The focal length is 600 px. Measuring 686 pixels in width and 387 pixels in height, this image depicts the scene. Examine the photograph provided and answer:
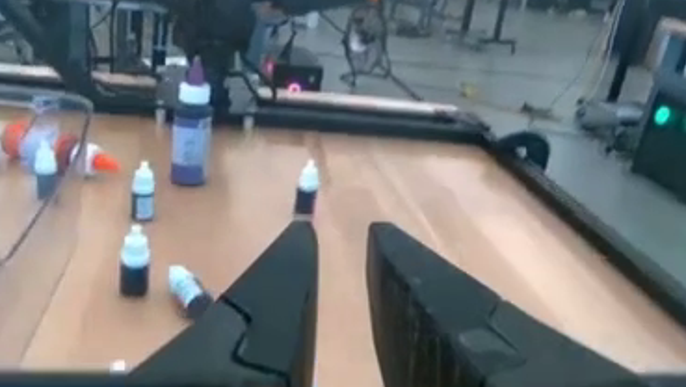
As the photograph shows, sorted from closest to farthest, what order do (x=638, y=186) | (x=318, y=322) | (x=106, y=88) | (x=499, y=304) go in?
(x=499, y=304) < (x=318, y=322) < (x=106, y=88) < (x=638, y=186)

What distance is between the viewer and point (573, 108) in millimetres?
4469

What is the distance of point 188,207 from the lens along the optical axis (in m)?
0.528

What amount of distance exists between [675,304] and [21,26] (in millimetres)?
705

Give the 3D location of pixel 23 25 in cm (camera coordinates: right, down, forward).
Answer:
(-36.9, -19.4, 65.6)

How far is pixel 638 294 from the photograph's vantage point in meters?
0.524

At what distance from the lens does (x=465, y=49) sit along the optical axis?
15.785 ft

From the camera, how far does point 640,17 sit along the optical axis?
4.023 meters

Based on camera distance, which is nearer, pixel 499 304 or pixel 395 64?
pixel 499 304

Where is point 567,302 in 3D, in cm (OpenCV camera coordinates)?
(17.3, 8.4, 49.1)

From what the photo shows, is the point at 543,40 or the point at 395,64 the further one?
the point at 543,40

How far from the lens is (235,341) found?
0.064 m

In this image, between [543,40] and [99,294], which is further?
[543,40]

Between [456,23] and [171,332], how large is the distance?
15.471 feet

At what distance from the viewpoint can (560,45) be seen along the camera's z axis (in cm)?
470.4

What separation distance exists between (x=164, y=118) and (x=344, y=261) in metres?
0.341

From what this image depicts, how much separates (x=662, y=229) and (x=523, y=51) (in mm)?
2127

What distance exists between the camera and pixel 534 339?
0.069m

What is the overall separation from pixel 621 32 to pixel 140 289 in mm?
4434

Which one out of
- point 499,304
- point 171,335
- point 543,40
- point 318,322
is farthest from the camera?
point 543,40

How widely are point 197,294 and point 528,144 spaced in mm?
538

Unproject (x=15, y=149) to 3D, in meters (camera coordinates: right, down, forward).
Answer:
(-0.312, -0.041, 0.548)

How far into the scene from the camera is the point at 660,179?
3641mm
